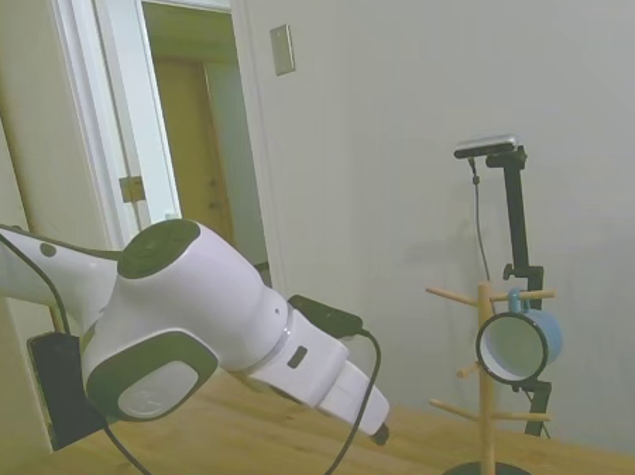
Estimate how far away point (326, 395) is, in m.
0.489
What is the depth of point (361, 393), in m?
0.500
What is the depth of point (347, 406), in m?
0.494
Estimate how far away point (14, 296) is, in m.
0.493
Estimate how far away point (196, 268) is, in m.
0.423
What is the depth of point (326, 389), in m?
0.491
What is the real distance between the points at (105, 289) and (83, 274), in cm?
3.0
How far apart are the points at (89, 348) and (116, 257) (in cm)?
11.7
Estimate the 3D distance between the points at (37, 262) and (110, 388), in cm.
13.9
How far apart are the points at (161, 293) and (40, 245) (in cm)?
14.7
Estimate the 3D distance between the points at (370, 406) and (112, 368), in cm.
22.9
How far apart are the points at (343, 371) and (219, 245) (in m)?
0.157
